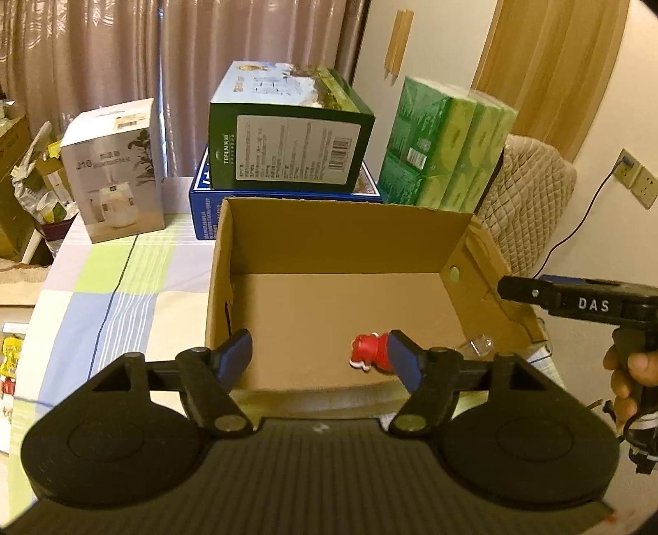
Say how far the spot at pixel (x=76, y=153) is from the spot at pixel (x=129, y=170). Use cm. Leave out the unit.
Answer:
8.5
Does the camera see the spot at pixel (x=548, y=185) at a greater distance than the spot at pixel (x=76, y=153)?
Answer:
Yep
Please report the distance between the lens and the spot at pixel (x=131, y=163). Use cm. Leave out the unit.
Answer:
33.9
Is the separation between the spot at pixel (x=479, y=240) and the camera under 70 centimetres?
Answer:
Yep
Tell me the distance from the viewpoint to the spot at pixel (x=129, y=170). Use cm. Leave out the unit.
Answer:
34.5
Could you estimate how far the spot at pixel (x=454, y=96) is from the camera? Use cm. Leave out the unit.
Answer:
34.8
